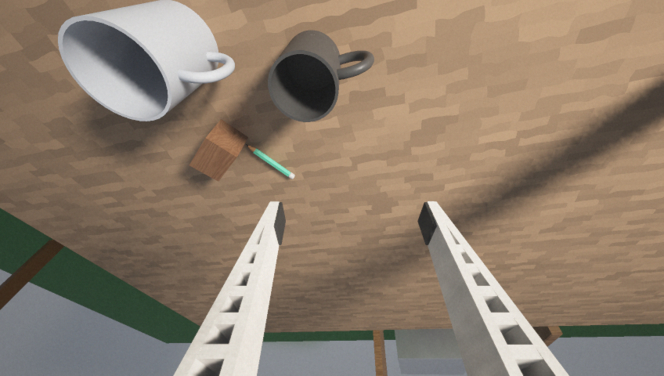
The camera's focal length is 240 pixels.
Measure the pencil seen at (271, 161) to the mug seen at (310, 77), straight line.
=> 147 millimeters.
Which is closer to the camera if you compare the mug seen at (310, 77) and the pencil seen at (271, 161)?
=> The mug.
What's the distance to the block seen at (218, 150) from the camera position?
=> 325 millimeters.
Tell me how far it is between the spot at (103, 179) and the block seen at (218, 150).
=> 299 millimeters.
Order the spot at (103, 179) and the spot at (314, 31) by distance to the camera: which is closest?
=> The spot at (314, 31).
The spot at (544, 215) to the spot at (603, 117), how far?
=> 200 millimeters.
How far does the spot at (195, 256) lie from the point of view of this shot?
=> 619 millimeters.
